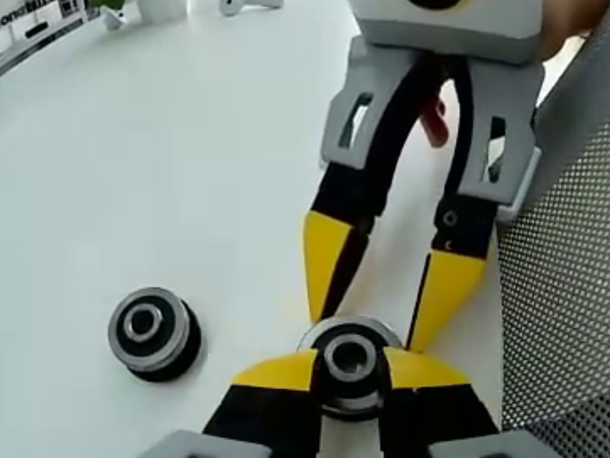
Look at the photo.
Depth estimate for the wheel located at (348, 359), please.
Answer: About 13.3 centimeters.
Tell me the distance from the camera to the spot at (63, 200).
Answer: It's 24.5 centimeters away.
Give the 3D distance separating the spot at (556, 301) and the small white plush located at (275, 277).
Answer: I can't find the small white plush in this picture.
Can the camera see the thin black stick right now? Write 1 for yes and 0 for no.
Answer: 0
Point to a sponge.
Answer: I don't see the sponge anywhere in the frame.
